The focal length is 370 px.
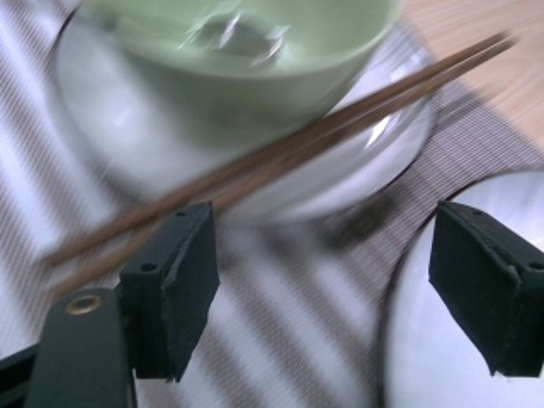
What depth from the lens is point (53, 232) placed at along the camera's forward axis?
0.16 metres

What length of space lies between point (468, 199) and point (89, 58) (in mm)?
185

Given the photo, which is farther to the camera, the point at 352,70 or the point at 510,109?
the point at 510,109

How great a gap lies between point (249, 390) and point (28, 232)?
112 mm

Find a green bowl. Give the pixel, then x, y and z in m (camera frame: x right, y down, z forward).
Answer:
(267, 50), at (-0.002, -0.083, 0.199)

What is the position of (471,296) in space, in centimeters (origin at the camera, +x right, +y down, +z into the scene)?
(4.5, 2.1, 8.0)

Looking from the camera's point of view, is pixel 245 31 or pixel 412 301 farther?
pixel 245 31

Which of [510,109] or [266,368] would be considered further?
[510,109]

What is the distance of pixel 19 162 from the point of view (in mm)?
174

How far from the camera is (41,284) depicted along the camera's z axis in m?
0.15

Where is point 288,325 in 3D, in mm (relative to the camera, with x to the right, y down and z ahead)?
(7, 49, 149)

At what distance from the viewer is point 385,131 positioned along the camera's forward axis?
7.26 inches

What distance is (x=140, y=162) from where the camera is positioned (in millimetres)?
176

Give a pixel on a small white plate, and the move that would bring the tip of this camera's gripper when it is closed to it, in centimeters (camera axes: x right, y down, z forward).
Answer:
(140,162), offset (-7.7, -2.7, 6.3)

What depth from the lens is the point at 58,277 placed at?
0.15 meters

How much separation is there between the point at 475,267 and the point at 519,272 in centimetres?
1.2

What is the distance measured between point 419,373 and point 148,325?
0.10m

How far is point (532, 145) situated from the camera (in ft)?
0.70

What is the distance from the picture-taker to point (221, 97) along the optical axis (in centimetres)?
12.4
